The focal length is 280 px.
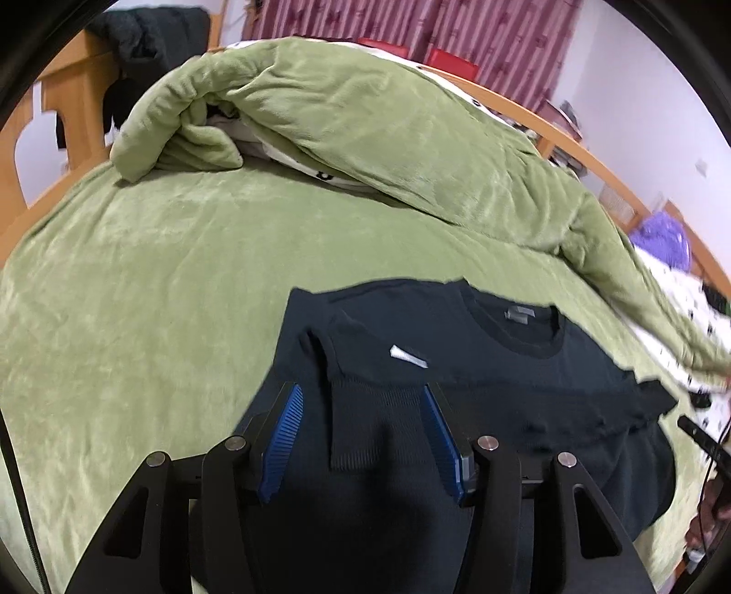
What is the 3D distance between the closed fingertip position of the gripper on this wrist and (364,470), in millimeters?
68

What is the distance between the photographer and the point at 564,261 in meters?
0.474

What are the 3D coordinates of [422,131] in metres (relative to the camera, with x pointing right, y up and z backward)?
(0.104, 0.313, -0.390)

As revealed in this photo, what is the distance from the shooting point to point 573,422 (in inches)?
8.40

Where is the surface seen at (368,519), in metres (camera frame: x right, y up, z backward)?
(0.005, -0.123, -0.139)

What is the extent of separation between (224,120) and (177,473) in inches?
21.29

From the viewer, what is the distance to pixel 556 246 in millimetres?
450

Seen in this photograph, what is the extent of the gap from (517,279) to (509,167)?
0.865 ft

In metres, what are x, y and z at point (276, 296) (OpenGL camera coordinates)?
(-0.082, 0.021, -0.262)

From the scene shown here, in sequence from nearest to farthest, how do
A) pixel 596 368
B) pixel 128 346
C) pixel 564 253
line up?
pixel 128 346
pixel 596 368
pixel 564 253

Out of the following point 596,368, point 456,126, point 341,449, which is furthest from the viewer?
point 456,126

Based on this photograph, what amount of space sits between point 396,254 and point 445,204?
0.518ft

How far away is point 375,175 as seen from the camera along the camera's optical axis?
0.391 metres

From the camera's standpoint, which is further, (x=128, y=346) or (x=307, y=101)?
(x=307, y=101)

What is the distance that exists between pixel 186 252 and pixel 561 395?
1.448 ft

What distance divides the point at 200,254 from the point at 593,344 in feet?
1.820

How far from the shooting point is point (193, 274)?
25.4 centimetres

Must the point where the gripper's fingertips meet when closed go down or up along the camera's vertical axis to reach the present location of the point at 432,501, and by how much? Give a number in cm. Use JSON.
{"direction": "down", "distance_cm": 8.2}

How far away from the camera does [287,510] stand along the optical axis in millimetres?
137

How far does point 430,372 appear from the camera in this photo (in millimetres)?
230

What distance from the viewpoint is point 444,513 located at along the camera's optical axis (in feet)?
0.470

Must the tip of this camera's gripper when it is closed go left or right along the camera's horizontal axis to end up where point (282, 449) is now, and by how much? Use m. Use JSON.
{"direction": "left", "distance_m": 0.026}

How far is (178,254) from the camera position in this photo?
266 mm

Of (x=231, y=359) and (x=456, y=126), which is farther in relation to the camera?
(x=456, y=126)

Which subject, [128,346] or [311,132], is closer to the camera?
[128,346]

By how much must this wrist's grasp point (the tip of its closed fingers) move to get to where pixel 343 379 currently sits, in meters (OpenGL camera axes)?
(-0.012, -0.008, -0.062)

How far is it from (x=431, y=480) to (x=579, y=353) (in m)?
0.301
